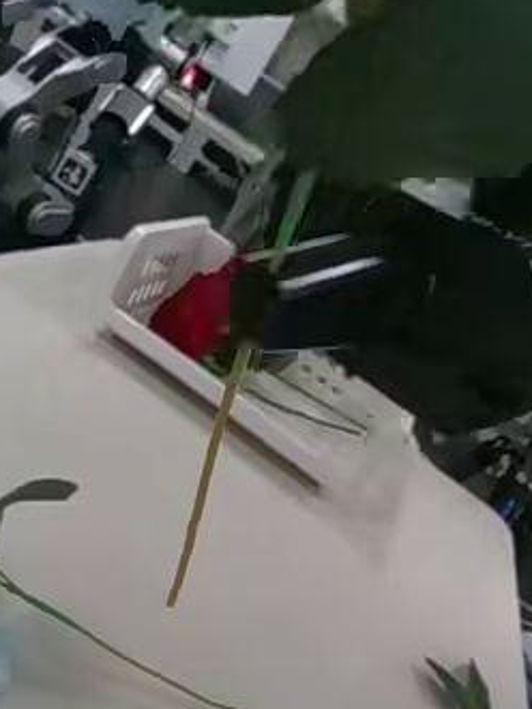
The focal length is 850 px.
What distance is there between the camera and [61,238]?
2.779 meters

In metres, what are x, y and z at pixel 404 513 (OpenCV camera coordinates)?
(0.169, 0.195, 1.016)

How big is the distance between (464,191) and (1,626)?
0.364 meters

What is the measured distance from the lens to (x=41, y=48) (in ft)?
7.748

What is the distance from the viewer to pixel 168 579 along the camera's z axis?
2.035 feet

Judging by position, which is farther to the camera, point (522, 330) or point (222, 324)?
point (222, 324)

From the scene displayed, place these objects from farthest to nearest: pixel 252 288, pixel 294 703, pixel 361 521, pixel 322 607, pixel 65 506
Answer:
1. pixel 361 521
2. pixel 322 607
3. pixel 65 506
4. pixel 294 703
5. pixel 252 288

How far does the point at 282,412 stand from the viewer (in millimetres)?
1035

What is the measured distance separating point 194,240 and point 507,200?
2.732 feet

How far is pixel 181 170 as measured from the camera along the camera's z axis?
5743 mm

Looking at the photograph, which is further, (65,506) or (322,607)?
(322,607)

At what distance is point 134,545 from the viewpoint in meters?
0.633

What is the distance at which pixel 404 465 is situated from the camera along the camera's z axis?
1168 millimetres

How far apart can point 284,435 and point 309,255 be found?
63.4 centimetres

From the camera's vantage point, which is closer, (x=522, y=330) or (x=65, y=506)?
(x=522, y=330)

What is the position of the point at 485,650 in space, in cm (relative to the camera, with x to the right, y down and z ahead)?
(22.5, 30.4, 83.4)

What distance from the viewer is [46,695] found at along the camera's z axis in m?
0.459

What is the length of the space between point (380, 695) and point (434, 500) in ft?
1.608

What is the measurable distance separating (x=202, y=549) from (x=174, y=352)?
27.2 centimetres

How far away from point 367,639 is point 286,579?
8.9cm

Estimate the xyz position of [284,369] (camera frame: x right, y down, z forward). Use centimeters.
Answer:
(2.4, 2.2, 112.8)

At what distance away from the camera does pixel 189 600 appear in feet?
2.019

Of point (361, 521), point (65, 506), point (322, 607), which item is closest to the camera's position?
point (65, 506)
